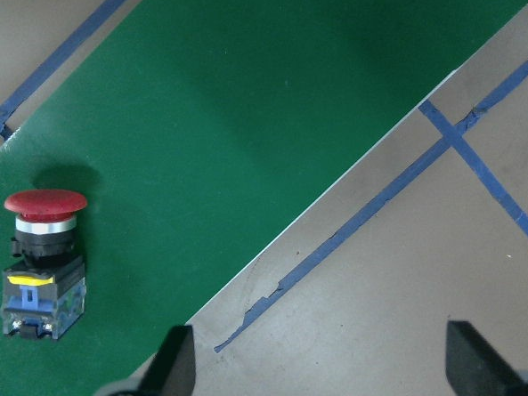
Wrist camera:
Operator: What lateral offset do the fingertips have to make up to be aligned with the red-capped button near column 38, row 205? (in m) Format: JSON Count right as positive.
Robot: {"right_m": -0.143}
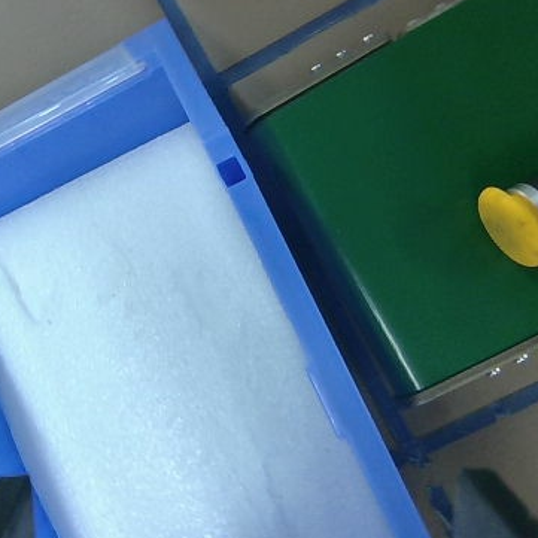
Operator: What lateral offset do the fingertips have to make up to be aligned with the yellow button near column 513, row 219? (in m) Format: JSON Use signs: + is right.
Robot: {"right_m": 0.129}
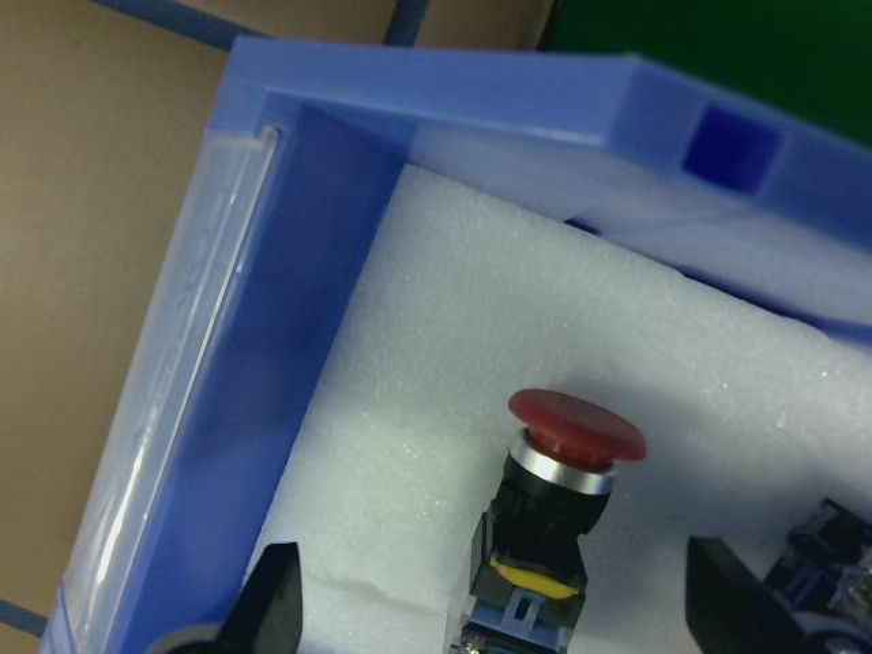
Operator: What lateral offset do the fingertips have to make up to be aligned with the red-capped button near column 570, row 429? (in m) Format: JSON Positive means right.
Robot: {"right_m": 0.020}
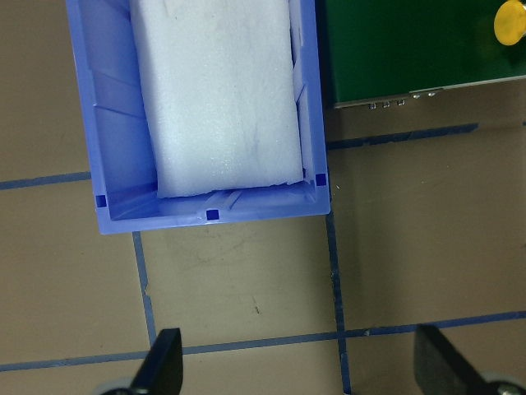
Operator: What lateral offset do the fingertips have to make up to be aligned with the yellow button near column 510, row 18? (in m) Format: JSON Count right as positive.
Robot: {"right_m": 0.216}
